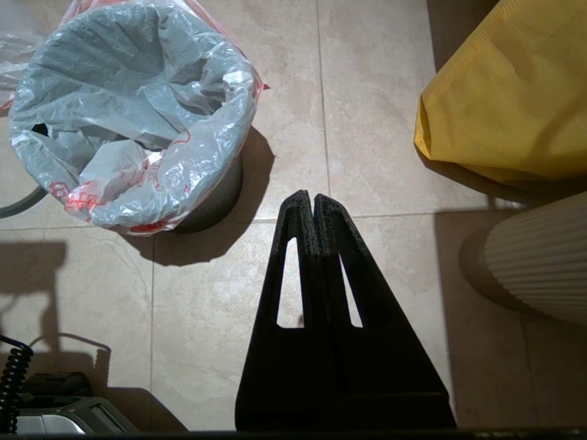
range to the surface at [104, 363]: 62.4 cm
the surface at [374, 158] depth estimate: 69.7 cm
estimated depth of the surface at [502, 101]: 52.3 cm
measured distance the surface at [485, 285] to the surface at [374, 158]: 27.7 cm
